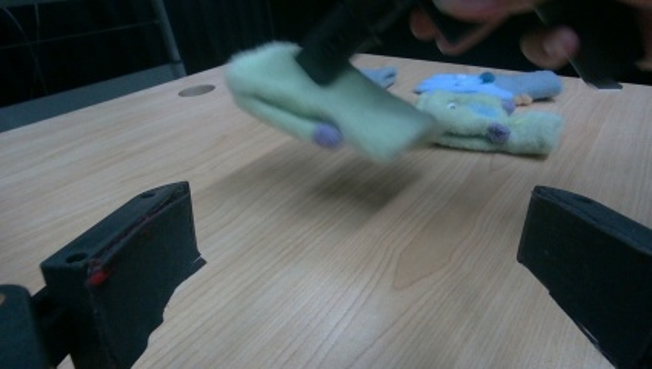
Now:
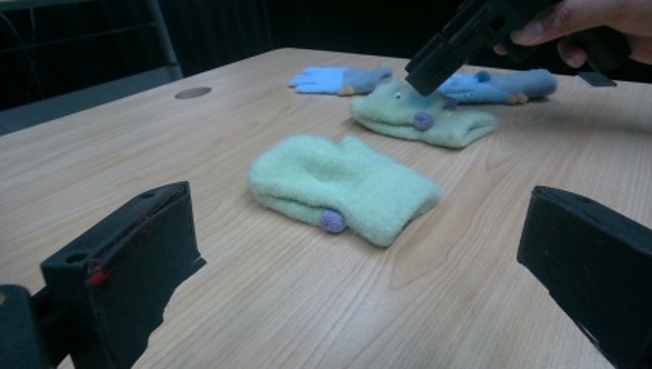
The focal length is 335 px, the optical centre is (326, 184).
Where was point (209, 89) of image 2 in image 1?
[213, 87]
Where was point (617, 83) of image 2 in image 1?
[623, 86]
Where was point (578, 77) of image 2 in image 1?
[584, 79]
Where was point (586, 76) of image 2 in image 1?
[591, 77]
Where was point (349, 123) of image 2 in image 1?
hidden
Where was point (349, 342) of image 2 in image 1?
[352, 341]
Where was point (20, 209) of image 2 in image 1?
[24, 205]
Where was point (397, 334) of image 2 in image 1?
[400, 334]
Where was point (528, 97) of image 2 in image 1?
[532, 98]
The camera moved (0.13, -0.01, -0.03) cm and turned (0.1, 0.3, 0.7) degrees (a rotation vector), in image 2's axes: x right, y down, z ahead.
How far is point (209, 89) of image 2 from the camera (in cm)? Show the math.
Same point in image 1: (213, 87)
Lens distortion: small
With the camera's turn undone = (213, 87) rotated by (-0.1, -0.3, -0.7) degrees = (210, 89)
Shift in x = 210 - 209 = 1 px, too small to triangulate
Depth ≈ 46.3 cm
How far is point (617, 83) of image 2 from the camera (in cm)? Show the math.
Same point in image 1: (623, 86)
Lens distortion: small
With the camera's turn undone = (623, 86) rotated by (-0.1, -0.3, -0.7) degrees = (619, 83)
Shift in x = 619 - 617 = 2 px, too small to triangulate
Depth ≈ 35.0 cm
